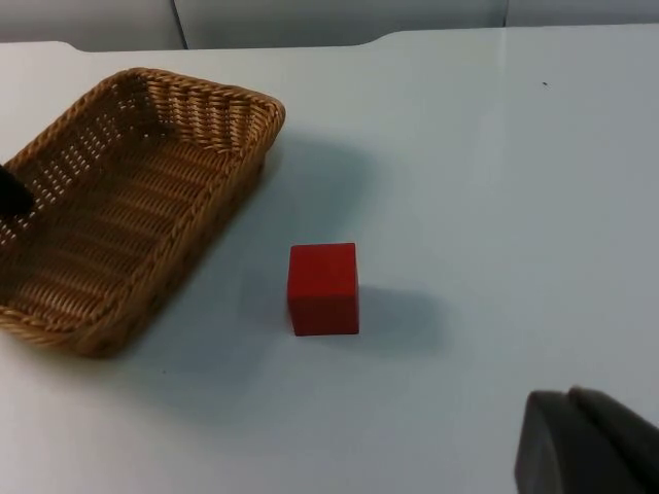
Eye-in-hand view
Prompt: From the middle of the image, which direction, left or right, should a sideways sweep go so that it meets the basket at [136, 177] on its way to the border?
Response: Left.

Prompt: In a selfie-style mirrored version of this photo, is the basket at [136, 177] on the left side?
Response: No.

